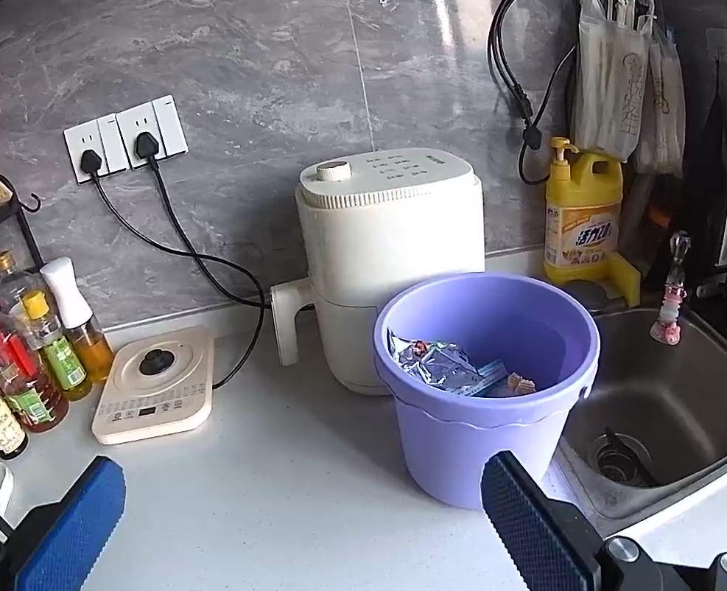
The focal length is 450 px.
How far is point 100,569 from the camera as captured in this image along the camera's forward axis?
33.6 cm

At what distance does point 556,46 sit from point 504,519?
2.349ft

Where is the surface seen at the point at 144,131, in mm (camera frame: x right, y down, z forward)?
(-288, -229, 534)

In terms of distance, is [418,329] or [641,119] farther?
[641,119]

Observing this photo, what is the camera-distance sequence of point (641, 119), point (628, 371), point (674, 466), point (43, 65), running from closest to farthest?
point (43, 65) < point (674, 466) < point (641, 119) < point (628, 371)

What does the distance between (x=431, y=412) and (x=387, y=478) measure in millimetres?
165

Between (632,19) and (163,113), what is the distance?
27.91 inches

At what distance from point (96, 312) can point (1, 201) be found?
252 millimetres

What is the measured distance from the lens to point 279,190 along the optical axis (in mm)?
627

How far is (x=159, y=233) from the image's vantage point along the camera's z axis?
0.617m

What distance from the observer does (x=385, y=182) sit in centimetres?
44.6

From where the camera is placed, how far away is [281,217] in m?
0.648

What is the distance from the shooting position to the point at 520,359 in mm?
452

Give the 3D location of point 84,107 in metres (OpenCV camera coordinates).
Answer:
(-0.378, -0.275, 0.507)

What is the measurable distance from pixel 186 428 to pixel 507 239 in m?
0.571

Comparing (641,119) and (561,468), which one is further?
(641,119)

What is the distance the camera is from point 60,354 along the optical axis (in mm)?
553

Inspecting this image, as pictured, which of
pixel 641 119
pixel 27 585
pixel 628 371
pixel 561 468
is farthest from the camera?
pixel 628 371

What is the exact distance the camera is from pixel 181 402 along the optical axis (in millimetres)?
524

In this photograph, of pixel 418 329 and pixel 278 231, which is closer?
pixel 418 329

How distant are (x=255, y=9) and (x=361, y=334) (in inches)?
17.45

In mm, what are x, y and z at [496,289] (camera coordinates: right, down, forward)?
(133, -7, 440)

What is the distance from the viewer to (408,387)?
1.034 ft
